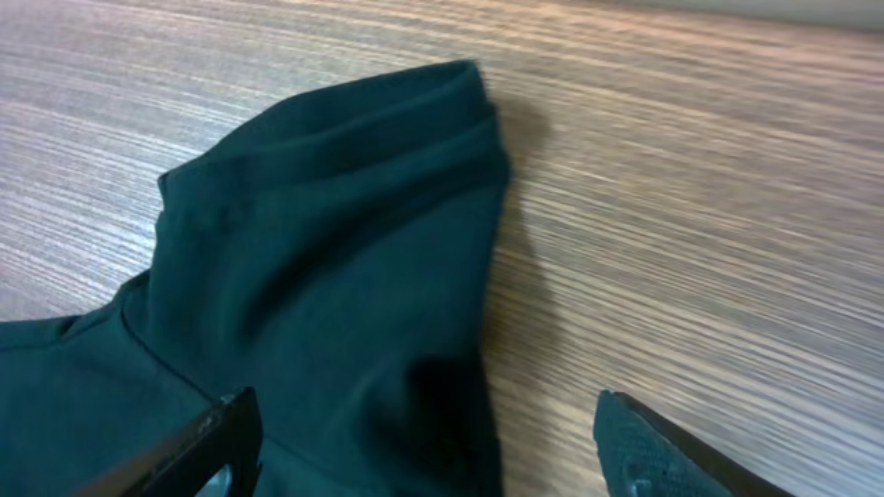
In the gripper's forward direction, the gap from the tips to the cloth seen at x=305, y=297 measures 7.1 centimeters.
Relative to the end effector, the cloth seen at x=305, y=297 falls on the left.
